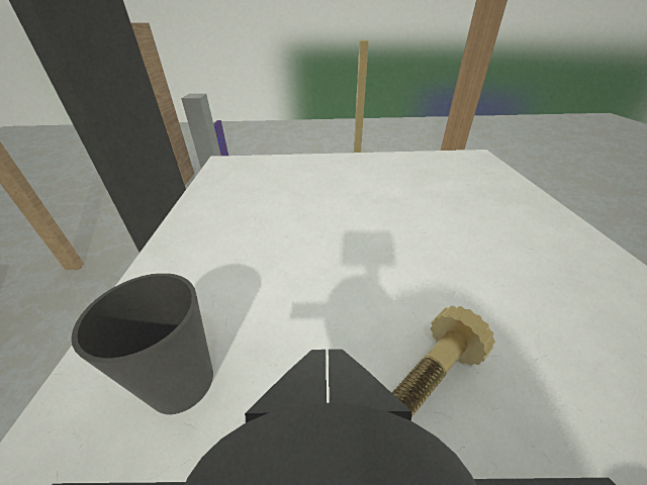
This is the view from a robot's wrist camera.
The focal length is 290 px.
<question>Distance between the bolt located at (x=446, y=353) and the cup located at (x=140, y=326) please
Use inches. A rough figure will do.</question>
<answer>9 inches</answer>
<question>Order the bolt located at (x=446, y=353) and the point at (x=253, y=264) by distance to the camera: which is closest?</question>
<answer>the bolt located at (x=446, y=353)</answer>
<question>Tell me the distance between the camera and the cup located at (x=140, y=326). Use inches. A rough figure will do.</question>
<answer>9 inches</answer>
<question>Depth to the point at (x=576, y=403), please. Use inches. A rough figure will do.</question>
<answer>9 inches</answer>
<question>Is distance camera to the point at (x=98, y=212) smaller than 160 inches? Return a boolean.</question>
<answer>true</answer>
